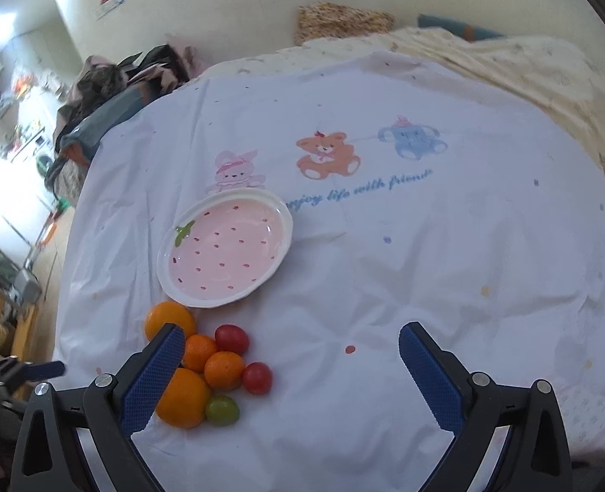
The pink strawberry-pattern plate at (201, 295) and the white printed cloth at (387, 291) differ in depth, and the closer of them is the white printed cloth.
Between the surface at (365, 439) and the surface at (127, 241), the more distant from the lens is the surface at (127, 241).
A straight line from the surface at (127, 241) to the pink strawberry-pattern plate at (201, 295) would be 7.8 inches long.
